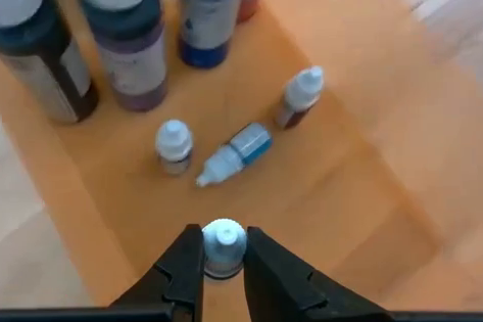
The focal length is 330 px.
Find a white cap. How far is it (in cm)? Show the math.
Location: (301, 95)
Endpoints: (289, 104), (323, 70)
Span in the image = √((323 − 289)² + (104 − 70)²) = 48 px
Physical span ≈ 2.3 cm
Depth = focal length × physical span / span in the image = 330 × 2.3 / 48 = 15.8 cm
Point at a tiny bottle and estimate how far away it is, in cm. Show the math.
Location: (174, 143)
Endpoints: (155, 147), (192, 147)
Span in the image = 192 − 155 = 37 px
Physical span ≈ 1.8 cm
Depth = focal length × physical span / span in the image = 330 × 1.8 / 37 = 16.1 cm
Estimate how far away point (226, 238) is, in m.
0.094
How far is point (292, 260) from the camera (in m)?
0.081
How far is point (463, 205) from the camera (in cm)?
20.6
